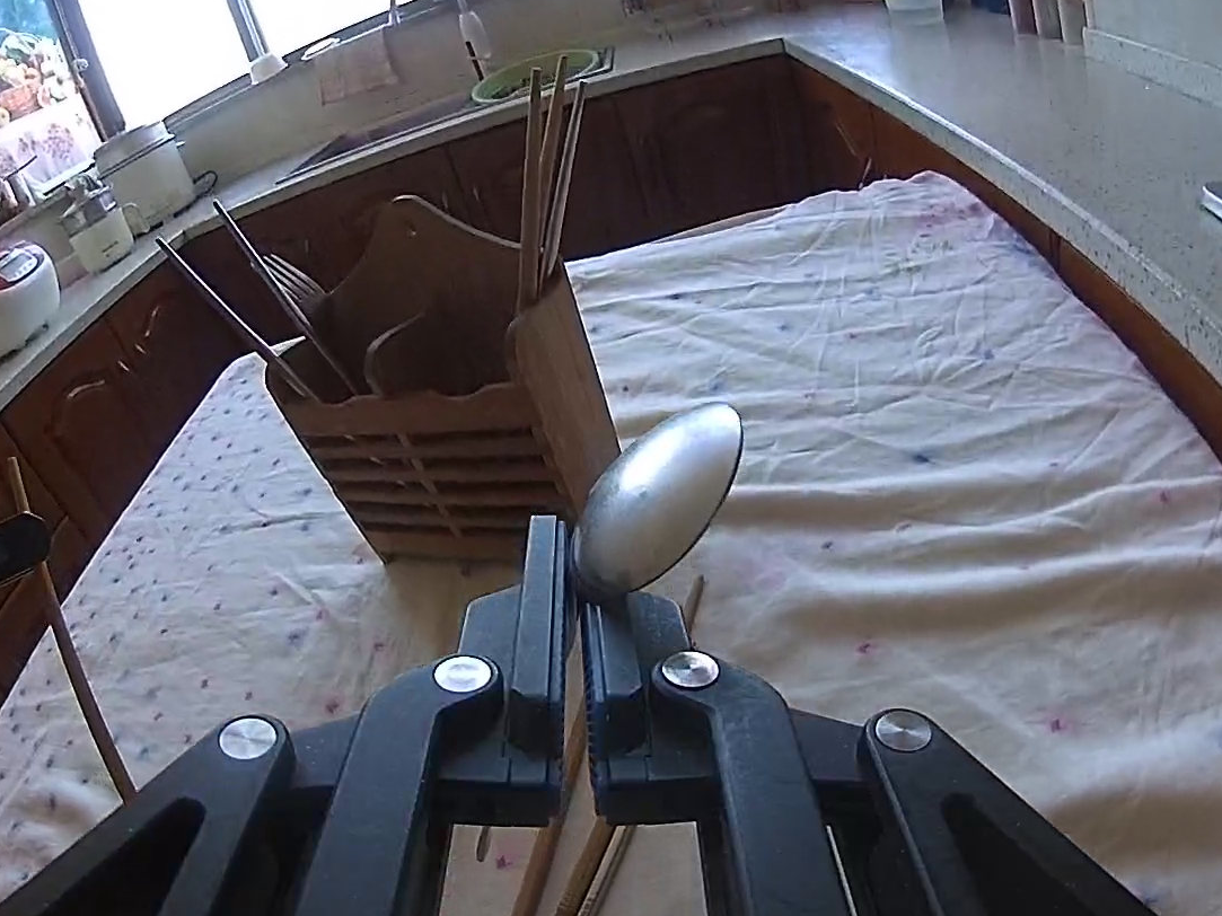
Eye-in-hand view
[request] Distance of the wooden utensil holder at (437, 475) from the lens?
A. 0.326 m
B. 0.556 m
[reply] A
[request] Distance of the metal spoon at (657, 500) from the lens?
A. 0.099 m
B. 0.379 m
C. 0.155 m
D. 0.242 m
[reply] A
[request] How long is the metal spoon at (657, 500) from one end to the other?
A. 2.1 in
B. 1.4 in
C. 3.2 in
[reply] B
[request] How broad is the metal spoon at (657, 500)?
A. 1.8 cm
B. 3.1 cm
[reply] A
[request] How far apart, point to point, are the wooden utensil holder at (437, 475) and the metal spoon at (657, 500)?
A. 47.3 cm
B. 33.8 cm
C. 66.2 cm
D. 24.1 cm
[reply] D
